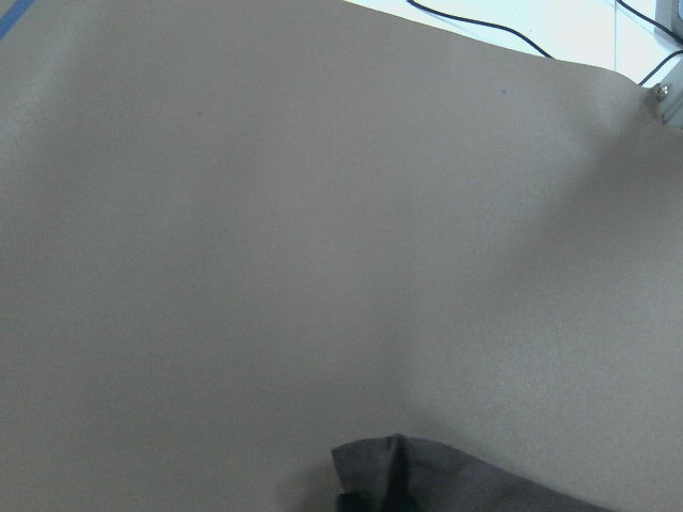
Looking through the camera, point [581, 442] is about 0.205m away.
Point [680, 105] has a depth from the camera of 0.277m.
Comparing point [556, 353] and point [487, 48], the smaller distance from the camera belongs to point [556, 353].
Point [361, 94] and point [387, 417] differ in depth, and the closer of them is point [387, 417].
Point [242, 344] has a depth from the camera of 0.208m.
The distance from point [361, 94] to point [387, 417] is 0.175m.
